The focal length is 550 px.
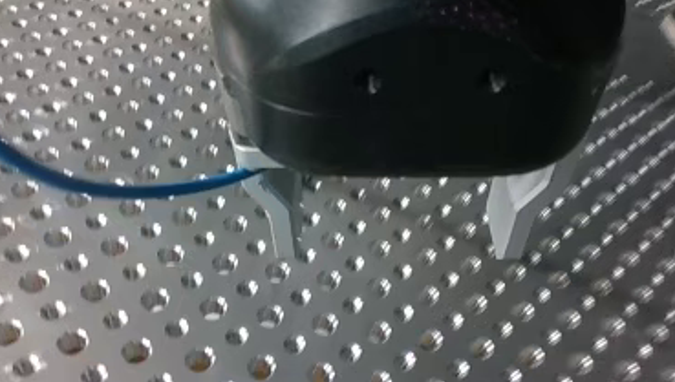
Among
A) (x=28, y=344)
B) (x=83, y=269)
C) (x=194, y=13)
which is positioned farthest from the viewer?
(x=194, y=13)

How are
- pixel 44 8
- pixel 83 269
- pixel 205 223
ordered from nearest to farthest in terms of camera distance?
pixel 83 269 < pixel 205 223 < pixel 44 8

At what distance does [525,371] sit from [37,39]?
0.899 feet

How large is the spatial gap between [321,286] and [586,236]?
0.439 ft

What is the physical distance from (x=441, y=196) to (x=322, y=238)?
0.066 metres

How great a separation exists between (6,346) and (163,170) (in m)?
0.089

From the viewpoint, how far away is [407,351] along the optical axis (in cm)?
19.8

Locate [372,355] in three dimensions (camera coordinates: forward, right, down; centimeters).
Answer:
(19.5, 1.2, 5.8)

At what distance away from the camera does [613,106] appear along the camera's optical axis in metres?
0.353

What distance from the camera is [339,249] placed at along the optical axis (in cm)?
22.6

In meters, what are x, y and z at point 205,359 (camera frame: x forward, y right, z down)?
(0.183, -0.043, 0.055)

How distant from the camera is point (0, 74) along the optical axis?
0.858 ft

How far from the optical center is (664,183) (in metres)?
0.303

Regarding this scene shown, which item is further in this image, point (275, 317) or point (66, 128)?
point (66, 128)

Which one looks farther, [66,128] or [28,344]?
[66,128]

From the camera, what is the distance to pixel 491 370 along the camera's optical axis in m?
0.199

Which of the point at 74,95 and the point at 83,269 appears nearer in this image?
the point at 83,269

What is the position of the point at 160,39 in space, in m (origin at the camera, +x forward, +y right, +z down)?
(0.307, -0.096, -0.082)

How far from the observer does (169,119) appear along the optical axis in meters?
0.265

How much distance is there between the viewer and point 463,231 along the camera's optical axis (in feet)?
0.811

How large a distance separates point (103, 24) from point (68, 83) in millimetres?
53

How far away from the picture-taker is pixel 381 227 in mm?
239

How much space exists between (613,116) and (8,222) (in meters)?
0.326
